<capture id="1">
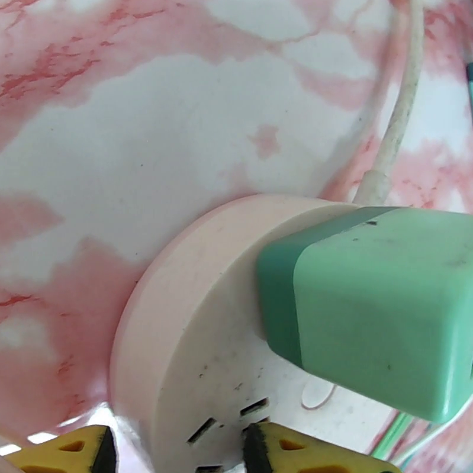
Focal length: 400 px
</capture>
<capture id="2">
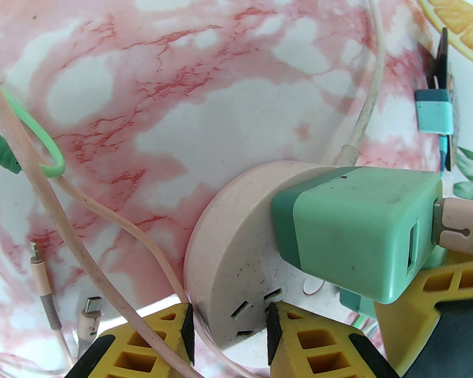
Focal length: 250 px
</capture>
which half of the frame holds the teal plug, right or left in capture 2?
right

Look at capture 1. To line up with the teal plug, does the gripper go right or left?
right

